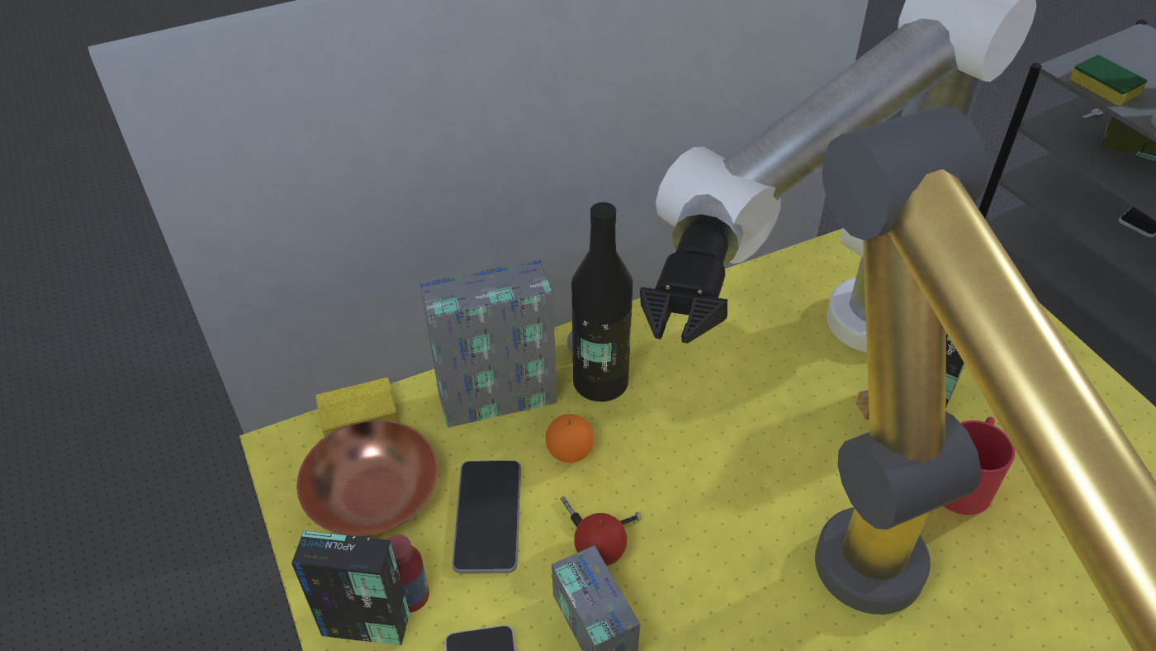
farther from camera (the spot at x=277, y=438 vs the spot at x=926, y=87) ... spot at x=277, y=438
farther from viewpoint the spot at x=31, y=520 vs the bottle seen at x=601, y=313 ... spot at x=31, y=520
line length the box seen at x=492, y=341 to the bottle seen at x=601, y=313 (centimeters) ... 14
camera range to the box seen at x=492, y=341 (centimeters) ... 123
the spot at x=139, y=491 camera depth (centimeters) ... 203
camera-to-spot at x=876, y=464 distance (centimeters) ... 98
